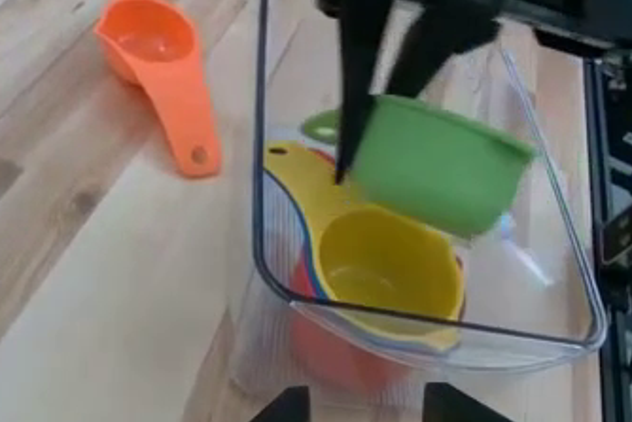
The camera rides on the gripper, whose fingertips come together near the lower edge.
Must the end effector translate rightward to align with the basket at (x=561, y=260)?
Yep.
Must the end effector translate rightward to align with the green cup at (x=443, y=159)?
Yep.
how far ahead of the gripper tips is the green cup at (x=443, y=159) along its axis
15 centimeters.
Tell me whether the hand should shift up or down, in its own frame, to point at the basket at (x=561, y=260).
Down.
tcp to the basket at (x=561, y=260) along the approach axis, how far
33 centimeters.
